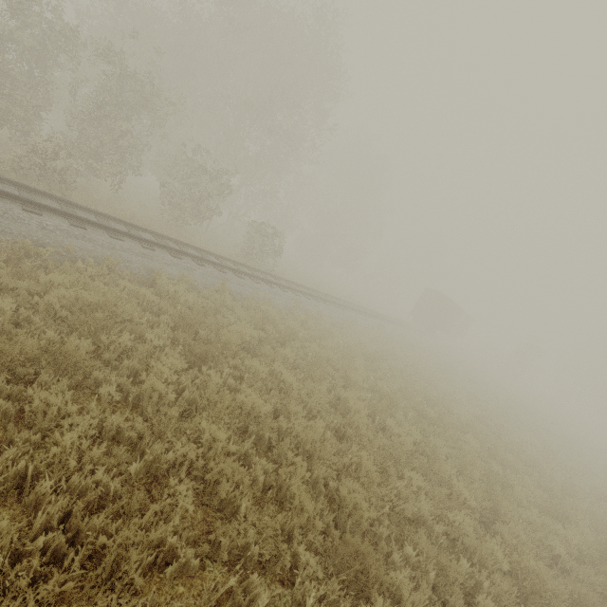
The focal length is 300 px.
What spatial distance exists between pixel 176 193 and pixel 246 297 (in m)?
8.65

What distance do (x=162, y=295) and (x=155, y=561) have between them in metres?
6.53

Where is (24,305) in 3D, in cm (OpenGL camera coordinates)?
(-476, -4, -517)

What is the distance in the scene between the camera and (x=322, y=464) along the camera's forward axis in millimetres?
5242

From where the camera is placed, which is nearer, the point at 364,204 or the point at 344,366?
the point at 344,366

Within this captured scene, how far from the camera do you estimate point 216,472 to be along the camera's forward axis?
387 centimetres

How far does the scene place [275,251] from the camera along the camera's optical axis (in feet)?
65.6

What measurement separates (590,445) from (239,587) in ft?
105

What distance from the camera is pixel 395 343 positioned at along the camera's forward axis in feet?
62.0

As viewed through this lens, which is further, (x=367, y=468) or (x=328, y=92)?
(x=328, y=92)

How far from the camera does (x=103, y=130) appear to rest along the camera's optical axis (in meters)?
13.8

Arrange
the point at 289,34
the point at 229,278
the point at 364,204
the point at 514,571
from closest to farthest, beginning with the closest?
the point at 514,571, the point at 229,278, the point at 289,34, the point at 364,204

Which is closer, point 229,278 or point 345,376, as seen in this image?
point 345,376

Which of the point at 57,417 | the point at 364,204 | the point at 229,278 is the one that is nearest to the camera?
the point at 57,417

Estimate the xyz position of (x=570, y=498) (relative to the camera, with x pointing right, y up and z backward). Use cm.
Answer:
(821, -600, -934)

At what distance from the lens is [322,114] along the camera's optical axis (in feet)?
81.3

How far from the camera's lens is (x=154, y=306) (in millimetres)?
7445

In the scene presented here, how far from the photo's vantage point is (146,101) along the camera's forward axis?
13.3 metres

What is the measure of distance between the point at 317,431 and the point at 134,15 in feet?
86.3

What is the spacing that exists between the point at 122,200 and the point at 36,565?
1775cm
